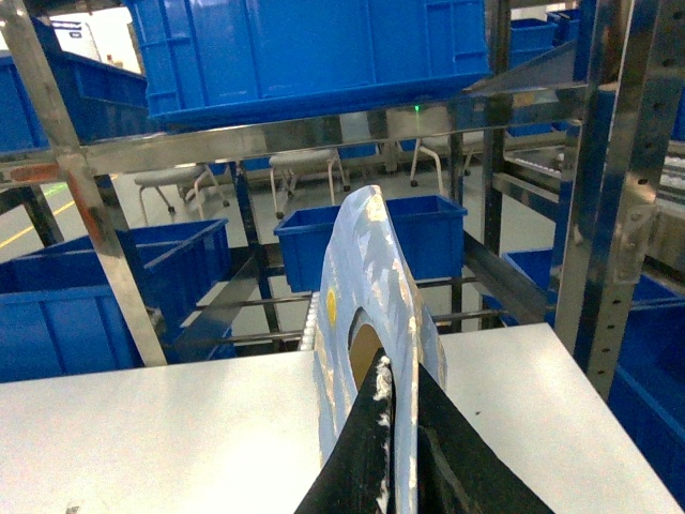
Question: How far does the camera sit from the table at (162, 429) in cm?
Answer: Roughly 57.4 centimeters

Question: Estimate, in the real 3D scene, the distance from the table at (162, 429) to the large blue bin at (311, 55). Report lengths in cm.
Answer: Roughly 51.6 centimeters

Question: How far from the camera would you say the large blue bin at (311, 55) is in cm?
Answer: Roughly 50.0 centimeters

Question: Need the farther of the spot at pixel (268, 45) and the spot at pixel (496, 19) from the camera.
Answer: The spot at pixel (496, 19)

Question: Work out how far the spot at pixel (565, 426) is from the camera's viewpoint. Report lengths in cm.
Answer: Roughly 49.8 centimeters

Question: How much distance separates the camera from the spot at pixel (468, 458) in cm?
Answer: Roughly 6.6 centimeters

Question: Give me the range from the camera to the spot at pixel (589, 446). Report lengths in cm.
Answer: Roughly 47.1 centimeters

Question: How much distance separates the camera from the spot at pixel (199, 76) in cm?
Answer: Roughly 50.5 centimeters

